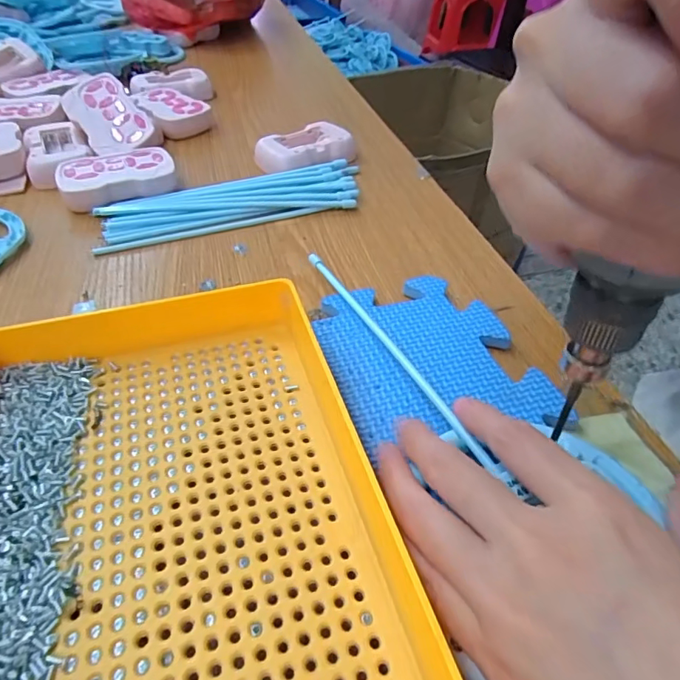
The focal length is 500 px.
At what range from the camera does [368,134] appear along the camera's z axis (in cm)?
48.8

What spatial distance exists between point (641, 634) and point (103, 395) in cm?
21.1

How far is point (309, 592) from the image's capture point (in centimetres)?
17.7

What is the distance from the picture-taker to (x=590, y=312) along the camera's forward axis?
0.504 ft

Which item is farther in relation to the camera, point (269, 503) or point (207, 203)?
point (207, 203)

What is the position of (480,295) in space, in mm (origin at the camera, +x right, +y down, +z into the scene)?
(90, -31, 326)

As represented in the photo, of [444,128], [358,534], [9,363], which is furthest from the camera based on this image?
[444,128]

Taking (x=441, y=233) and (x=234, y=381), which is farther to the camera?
(x=441, y=233)

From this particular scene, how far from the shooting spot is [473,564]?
0.159 m

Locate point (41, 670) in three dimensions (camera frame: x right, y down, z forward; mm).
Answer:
(-90, 98, 155)

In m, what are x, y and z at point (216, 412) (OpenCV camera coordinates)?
(-0.056, 0.031, 0.225)

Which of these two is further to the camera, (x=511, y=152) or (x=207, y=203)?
(x=207, y=203)

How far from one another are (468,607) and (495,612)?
0.41 inches

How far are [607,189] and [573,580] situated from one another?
0.101 m

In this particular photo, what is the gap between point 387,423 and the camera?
23.9cm

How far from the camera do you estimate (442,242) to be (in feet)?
1.196

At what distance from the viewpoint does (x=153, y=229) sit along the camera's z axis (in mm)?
348

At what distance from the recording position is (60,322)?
222 mm

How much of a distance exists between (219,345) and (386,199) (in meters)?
0.214

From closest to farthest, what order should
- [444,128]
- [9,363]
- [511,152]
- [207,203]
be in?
1. [511,152]
2. [9,363]
3. [207,203]
4. [444,128]

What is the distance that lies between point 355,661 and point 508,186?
5.91 inches

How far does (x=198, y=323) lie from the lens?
24.8 cm

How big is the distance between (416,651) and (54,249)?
321 mm
